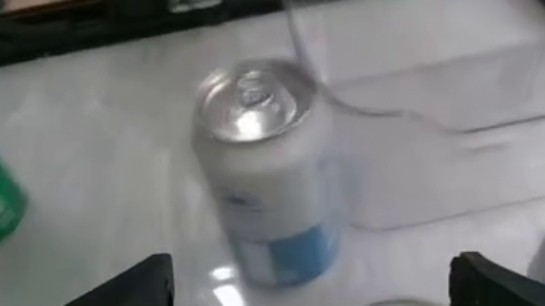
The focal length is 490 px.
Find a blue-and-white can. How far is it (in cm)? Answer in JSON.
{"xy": [269, 196], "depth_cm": 22.0}
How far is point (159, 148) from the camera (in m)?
0.378
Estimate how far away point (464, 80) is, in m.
0.389
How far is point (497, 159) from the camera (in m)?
0.335
